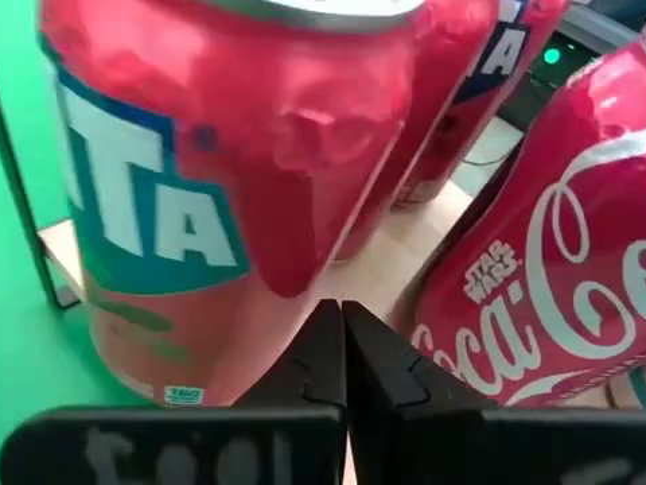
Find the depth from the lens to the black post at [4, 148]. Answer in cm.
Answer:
Approximately 12.5 cm.
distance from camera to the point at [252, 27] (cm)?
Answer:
Approximately 6.3 cm.
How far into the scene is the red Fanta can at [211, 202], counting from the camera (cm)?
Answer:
Approximately 7.9 cm.
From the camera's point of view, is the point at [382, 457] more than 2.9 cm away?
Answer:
Yes.
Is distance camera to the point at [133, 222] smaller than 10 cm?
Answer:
Yes.
